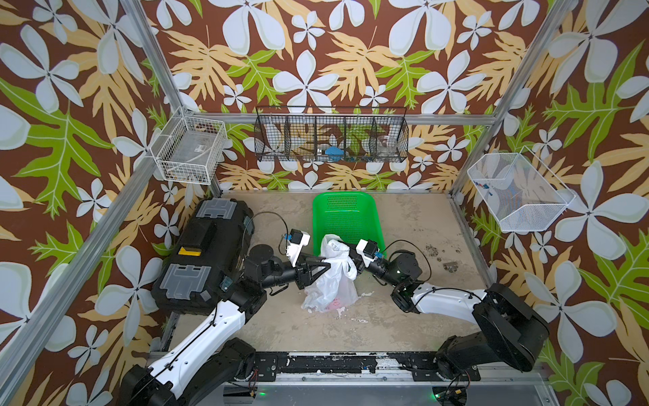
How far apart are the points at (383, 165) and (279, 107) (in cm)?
53.2
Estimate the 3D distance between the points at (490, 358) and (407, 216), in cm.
69.5
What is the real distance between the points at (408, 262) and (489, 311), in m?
0.201
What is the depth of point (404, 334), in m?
0.826
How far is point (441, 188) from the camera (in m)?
1.269
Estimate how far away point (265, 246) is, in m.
0.596
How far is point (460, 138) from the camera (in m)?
1.044
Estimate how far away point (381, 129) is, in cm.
97.4
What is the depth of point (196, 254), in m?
0.802
